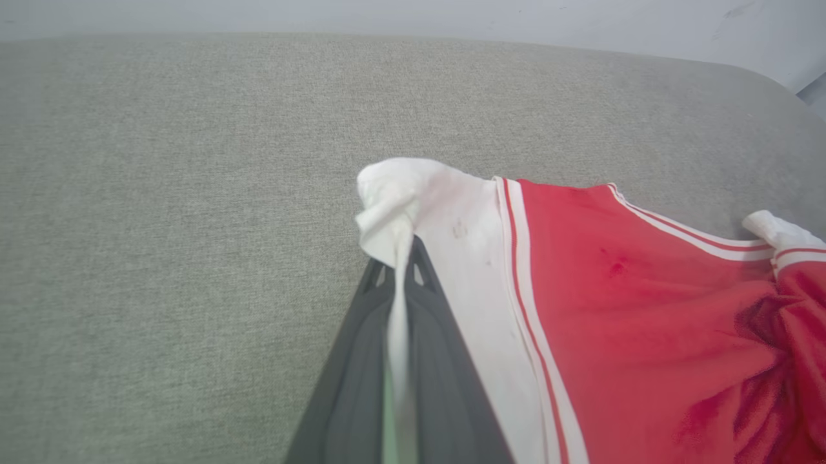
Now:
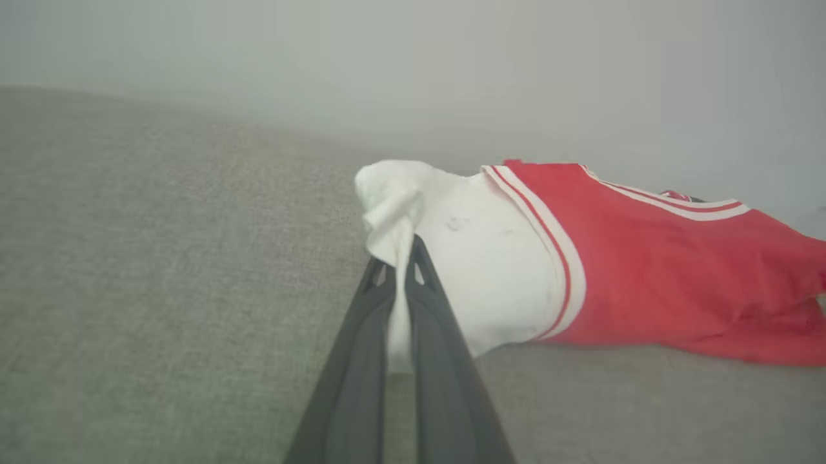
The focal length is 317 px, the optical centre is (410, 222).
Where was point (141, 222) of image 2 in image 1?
[82, 111]
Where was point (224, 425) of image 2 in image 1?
[173, 197]
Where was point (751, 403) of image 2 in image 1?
[566, 142]
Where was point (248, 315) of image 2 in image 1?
[174, 145]
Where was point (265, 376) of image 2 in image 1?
[193, 171]
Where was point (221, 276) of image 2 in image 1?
[149, 129]
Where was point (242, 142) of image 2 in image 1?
[140, 43]
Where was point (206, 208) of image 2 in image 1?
[126, 93]
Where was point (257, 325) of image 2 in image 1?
[181, 149]
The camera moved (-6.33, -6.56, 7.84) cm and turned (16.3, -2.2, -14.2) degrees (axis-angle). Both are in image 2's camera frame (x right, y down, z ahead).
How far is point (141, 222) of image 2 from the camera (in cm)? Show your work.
Match in image 1: (82, 111)
Lens distortion: too large to triangulate
Depth ≈ 15.6 cm
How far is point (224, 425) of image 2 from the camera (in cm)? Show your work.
Match in image 1: (173, 197)
Lens distortion: small
Corrected for the turn = (173, 197) rotated by (-16.3, 2.2, 14.2) degrees = (195, 232)
Disparity in y = 232 - 425 = -193 px
Pixels from centre = 232 - 222 = 10 px
Depth = (focal length * move down - pixels from centre * move ahead) / disparity = (317 * (-6.56) - 10 * 7.84) / (-193) = (-2079.52 - 78.4) / (-193) = -2157.92 / (-193) = 11.2 cm
